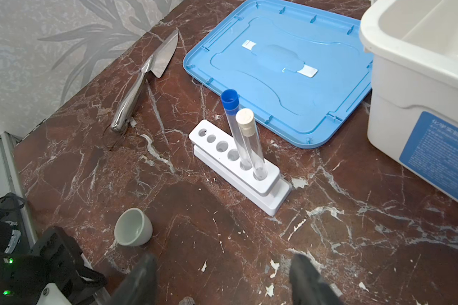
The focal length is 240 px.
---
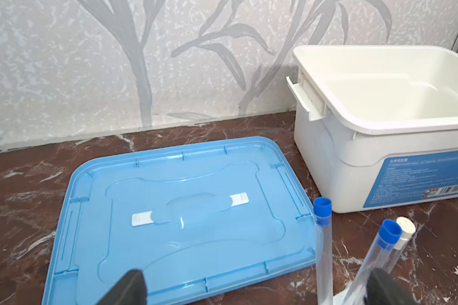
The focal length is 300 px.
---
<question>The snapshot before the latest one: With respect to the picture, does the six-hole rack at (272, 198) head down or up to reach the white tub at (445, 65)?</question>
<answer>Up.</answer>
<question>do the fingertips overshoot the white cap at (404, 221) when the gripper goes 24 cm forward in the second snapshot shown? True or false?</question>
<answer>True.</answer>
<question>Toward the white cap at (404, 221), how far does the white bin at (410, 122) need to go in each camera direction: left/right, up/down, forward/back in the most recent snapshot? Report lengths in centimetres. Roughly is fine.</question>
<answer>Left: 6 cm / down: 8 cm / back: 11 cm.</answer>
